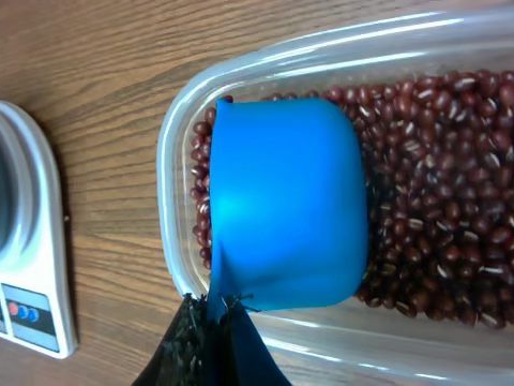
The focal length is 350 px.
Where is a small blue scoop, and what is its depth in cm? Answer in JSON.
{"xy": [286, 176], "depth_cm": 11.1}
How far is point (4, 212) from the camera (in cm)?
24.7
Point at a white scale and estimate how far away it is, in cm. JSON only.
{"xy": [15, 303], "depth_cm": 30.8}
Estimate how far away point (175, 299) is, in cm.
24.8
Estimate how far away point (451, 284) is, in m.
0.128
